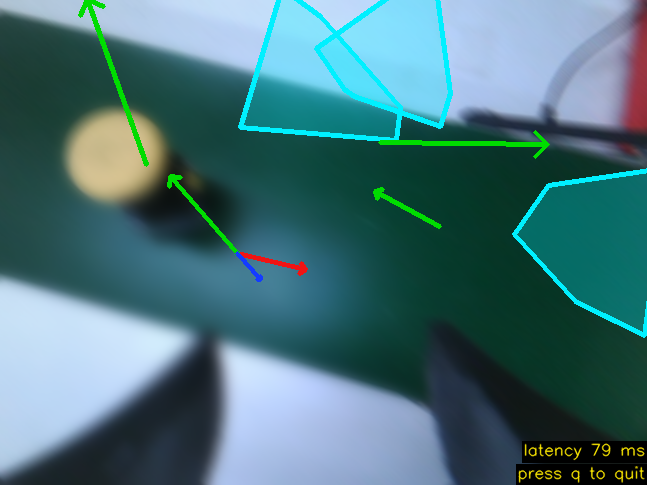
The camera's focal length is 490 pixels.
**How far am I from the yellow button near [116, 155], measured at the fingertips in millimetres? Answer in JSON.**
{"result_mm": 125}

